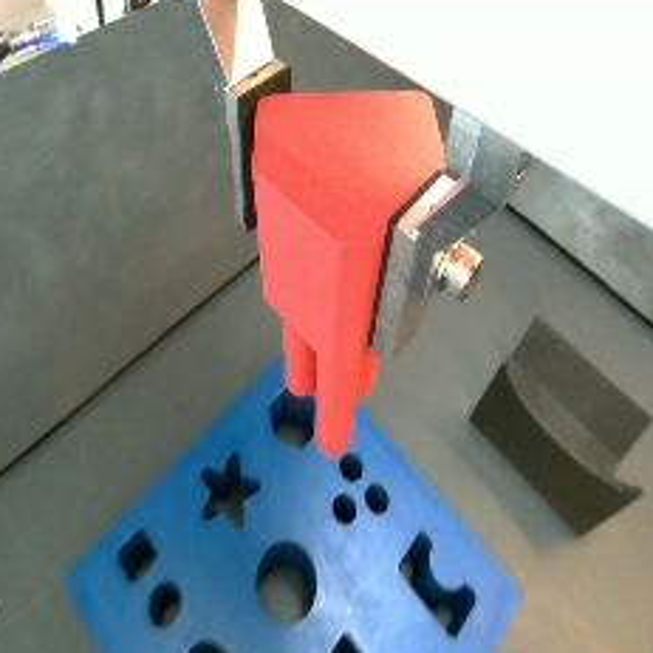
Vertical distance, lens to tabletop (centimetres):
36.6
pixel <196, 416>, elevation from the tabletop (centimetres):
0.0
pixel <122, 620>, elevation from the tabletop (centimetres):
4.9
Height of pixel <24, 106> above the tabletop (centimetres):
11.7
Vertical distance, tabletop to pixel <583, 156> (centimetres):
32.9
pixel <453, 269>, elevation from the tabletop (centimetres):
28.1
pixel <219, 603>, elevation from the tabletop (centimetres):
4.9
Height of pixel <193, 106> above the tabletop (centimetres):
7.5
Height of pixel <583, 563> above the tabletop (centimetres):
0.0
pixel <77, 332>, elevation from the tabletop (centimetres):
3.5
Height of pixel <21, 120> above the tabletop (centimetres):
11.2
